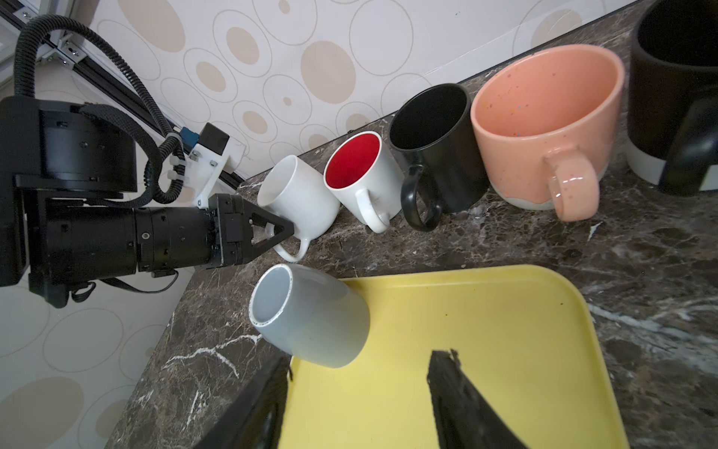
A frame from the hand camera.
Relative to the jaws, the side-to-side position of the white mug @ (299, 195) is 7.2 cm to the left.
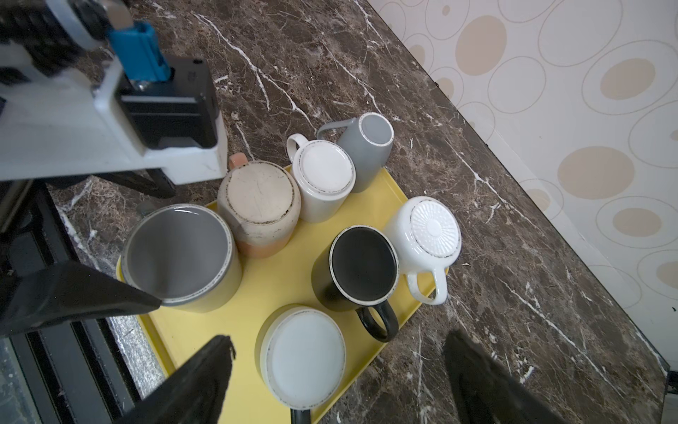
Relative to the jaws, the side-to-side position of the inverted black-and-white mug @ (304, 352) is 2.6 cm to the left.
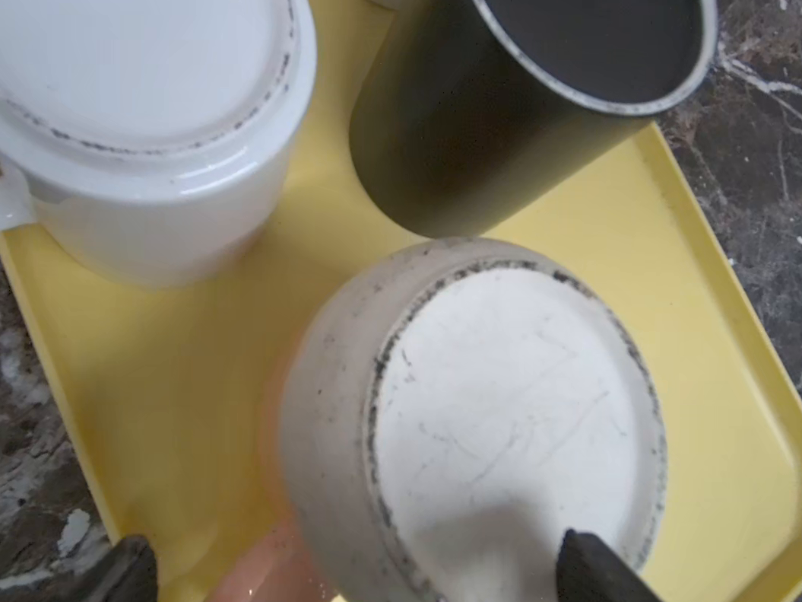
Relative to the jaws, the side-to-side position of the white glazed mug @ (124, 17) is 4.9 cm to the left.
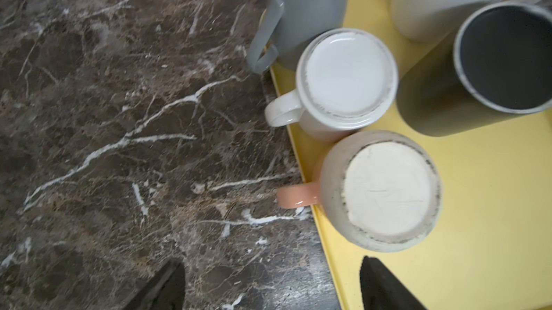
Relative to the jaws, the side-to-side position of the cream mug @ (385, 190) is 8.0 cm to the right.
